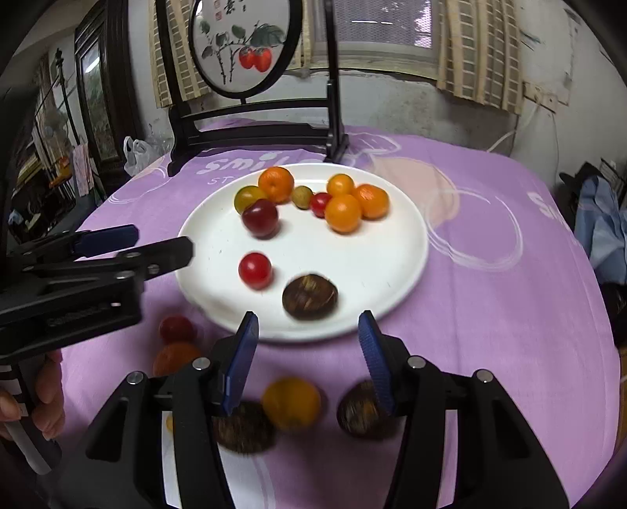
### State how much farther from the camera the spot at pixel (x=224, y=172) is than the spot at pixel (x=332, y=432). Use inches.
9.8 inches

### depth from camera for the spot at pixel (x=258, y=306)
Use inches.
7.9 inches

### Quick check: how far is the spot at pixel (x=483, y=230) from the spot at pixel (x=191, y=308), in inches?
13.3 inches

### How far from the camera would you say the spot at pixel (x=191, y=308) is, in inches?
8.2 inches

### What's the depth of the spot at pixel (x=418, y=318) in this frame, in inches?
7.3 inches

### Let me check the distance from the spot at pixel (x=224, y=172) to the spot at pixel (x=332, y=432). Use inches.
15.7 inches

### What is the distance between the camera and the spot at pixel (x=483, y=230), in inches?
9.4 inches

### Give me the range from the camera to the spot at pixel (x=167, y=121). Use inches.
43.1 inches

